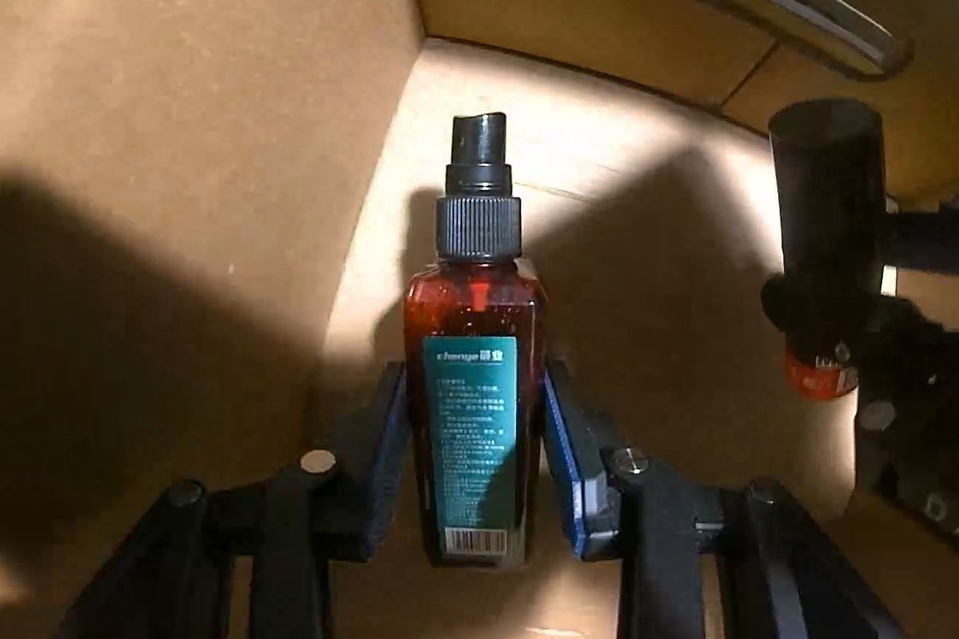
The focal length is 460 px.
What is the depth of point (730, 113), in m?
0.178
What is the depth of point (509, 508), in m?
0.104
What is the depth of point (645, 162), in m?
0.174
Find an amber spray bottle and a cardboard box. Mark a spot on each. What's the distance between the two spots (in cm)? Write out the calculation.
Amber spray bottle: at (476, 306), depth ≈ 10.2 cm
Cardboard box: at (283, 23), depth ≈ 9.3 cm
Offset across the image ≈ 8.3 cm
Depth offset = 10.2 - 9.3 = 0.9 cm
Straight-line distance = √(offset across the image² + depth offset²) = √(8.3² + 0.9²) = 8.3 cm
